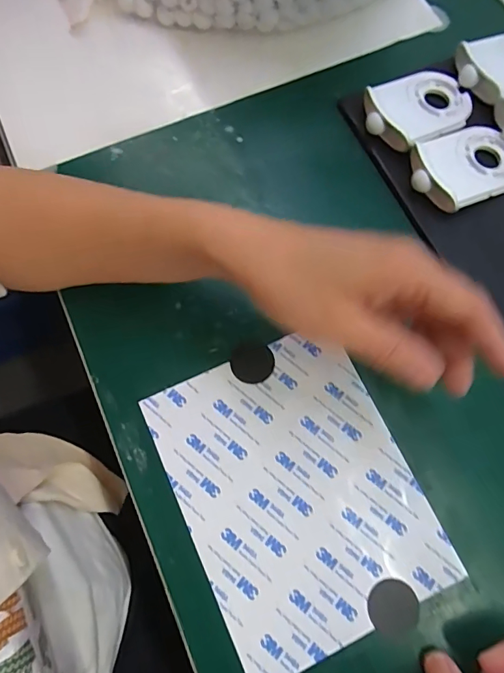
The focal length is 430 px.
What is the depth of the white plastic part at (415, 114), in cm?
33.0
